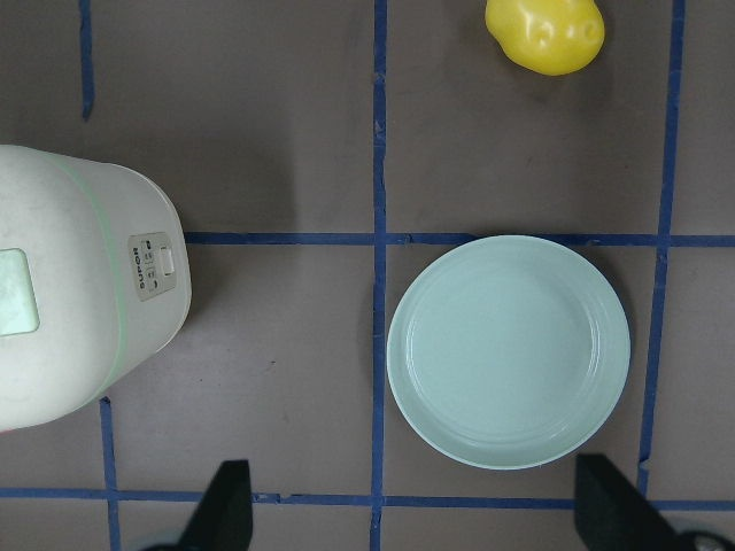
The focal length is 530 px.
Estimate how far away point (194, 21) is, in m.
0.437
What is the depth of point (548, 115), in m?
0.440
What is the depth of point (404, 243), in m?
0.459
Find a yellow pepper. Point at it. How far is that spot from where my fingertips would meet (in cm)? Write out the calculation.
Where the fingertips would meet: pixel (410, 471), depth ≈ 16.0 cm
Yellow pepper: pixel (552, 37), depth ≈ 39.0 cm
Ahead = object depth − fingertip depth = 39.0 − 16.0 = 23.0 cm
Right of the fingertips ≈ 12.1 cm
Down from the fingertips ≈ -23.3 cm
Straight-line distance = √(ahead² + right² + down²) = √(23.0² + 12.1² + (-23.3)²) = 34.9 cm
